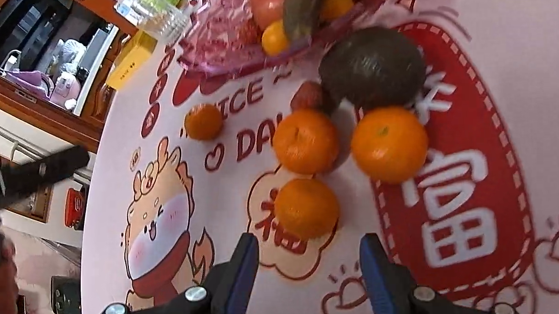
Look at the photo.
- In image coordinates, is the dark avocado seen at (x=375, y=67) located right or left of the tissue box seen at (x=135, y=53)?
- right
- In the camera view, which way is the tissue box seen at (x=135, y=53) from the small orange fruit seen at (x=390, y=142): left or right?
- left
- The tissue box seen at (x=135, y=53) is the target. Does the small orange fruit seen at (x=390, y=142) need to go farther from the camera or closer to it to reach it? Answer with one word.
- farther
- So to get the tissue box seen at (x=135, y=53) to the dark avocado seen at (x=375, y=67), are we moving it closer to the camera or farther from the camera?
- closer
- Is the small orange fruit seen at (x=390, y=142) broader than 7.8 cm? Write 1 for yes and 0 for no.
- 0
